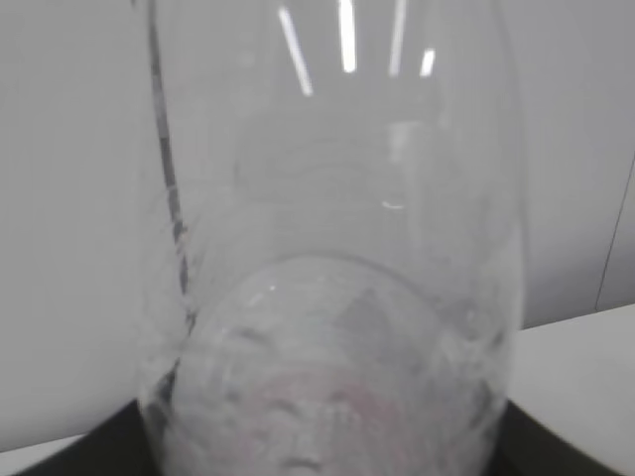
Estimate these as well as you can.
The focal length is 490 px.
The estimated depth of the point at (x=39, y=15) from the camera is 23.0cm.
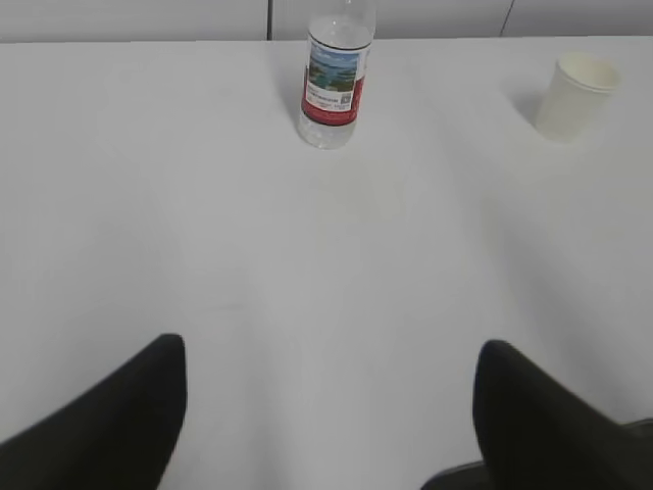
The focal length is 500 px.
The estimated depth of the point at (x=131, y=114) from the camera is 55.2cm.
